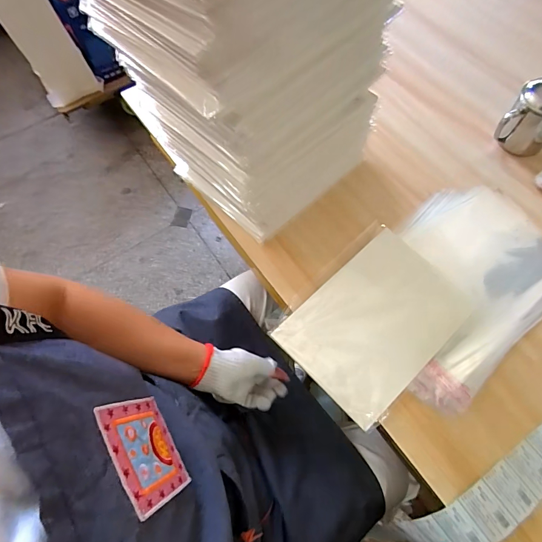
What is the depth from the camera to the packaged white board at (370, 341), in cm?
51.4
